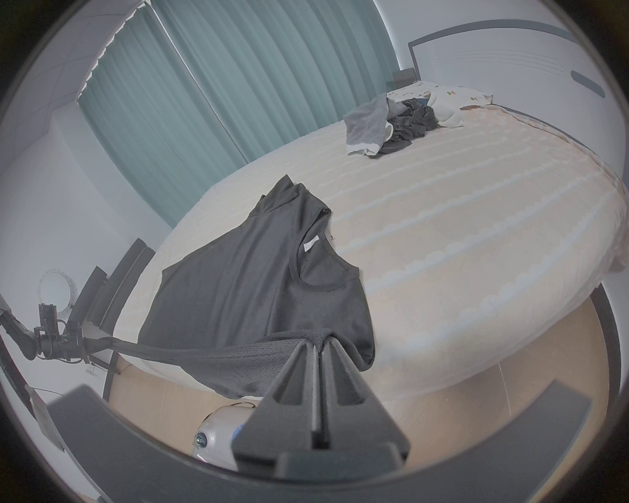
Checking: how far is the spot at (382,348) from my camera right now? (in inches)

5.7 in

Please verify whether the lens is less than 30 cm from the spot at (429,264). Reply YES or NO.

YES

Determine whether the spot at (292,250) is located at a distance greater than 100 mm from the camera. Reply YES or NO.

YES

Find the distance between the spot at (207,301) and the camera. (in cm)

29.4 cm

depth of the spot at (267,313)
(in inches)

8.7 in

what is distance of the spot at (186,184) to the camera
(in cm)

167.3 cm

